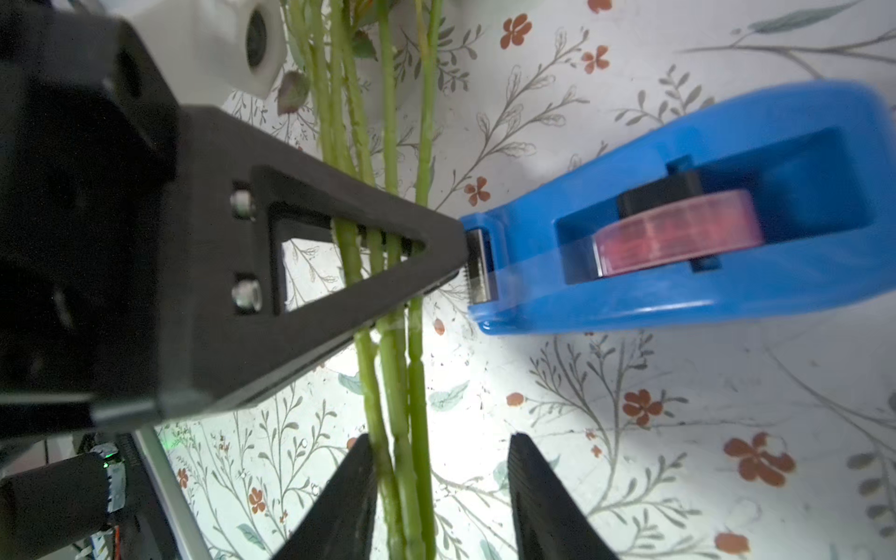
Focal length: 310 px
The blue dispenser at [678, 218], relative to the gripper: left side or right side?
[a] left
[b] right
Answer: b
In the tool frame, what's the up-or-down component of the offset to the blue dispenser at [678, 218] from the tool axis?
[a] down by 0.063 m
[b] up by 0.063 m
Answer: b
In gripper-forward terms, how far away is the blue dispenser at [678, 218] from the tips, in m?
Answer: 0.017 m
